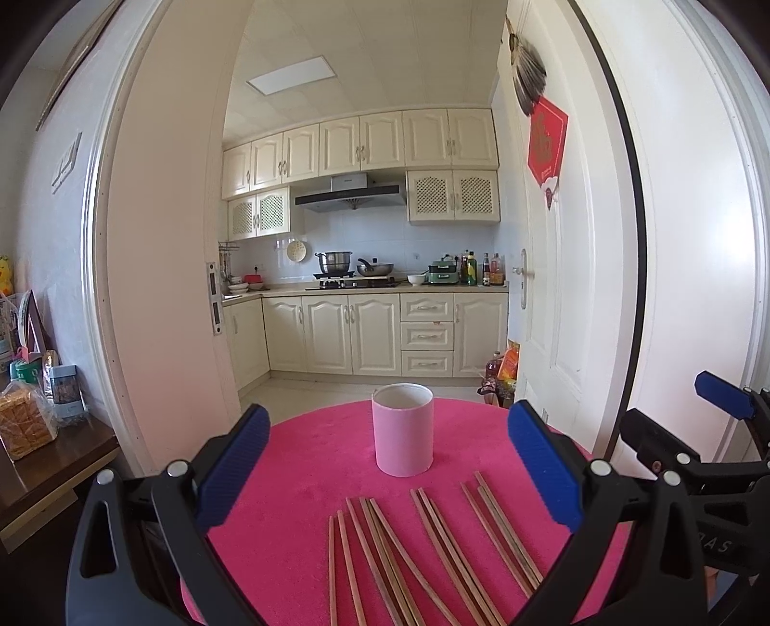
At which pixel can you see any chopsticks, and how far away, in inches? Don't guess: give 'absent' if it isn't shown.
Answer:
(440, 546), 9.4 inches
Give a pixel on the round counter, and its distance along the optical axis in inches. Don't guess: give 'absent' if it isn't shown.
Answer:
(308, 462), 15.6 inches
From this photo, how wide is the pink cup? Don't guess: give 'absent' if it isn't shown.
Answer:
The pink cup: about 3.1 inches.
